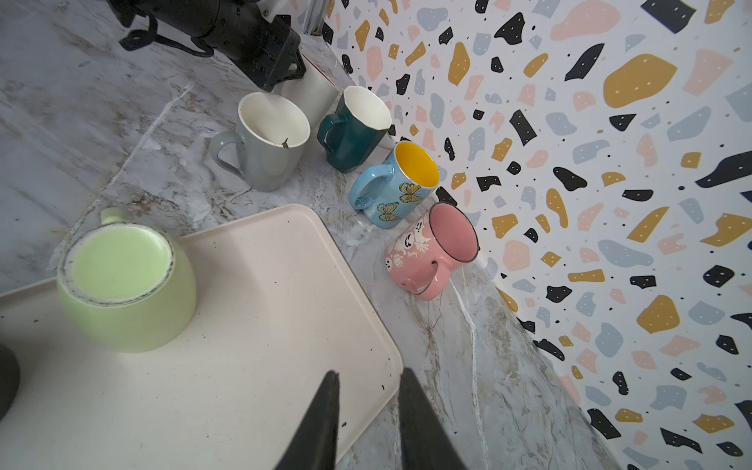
Query: A tool is carried from the pale grey-white mug located at (262, 150) straight over to the light green mug located at (126, 279). Does it head left or right in the picture?
Result: left
Query: To get the tray located at (205, 402) more centred, should the arm rotate the camera a bit left?
Result: yes
Query: If every pixel's x were replaced by width minus x, which side would the tray located at (205, 402) land on, right or left?
Result: right
Query: For an observer way out past the light green mug located at (126, 279) and the pale grey-white mug located at (262, 150), facing the camera, which would be the foreground object, the light green mug located at (126, 279) or the pale grey-white mug located at (262, 150)?
Result: the pale grey-white mug
Query: Is the strip of image to the left of the light green mug located at (126, 279) wider than the strip to its right?
Result: no
Query: Suppose a camera move to centre the pale grey-white mug located at (262, 150) is too small. Which side of centre will the pale grey-white mug located at (262, 150) still be on, left or right?
Result: left
